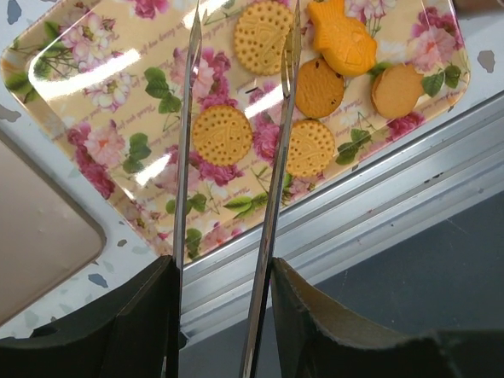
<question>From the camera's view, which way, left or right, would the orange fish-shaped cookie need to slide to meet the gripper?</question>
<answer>left</answer>
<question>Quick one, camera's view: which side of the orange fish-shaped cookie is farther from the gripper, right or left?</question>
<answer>right</answer>
